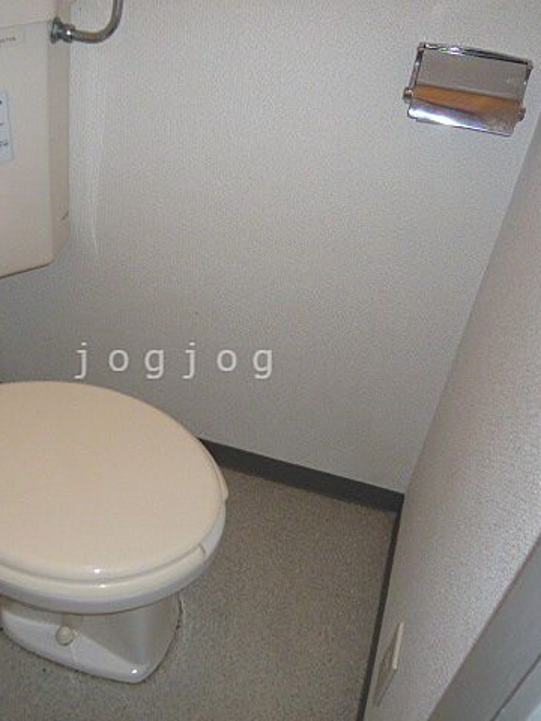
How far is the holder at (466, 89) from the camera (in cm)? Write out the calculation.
Endpoints: (404, 87), (525, 108)
Actual span ≈ 15.8 cm
Span in the image = √((525 − 404)² + (108 − 87)²) = 123 px
Focal length ≈ 780 px
Depth = focal length × actual span ÷ span in the image = 780 × 15.8 ÷ 123 = 100.2 cm
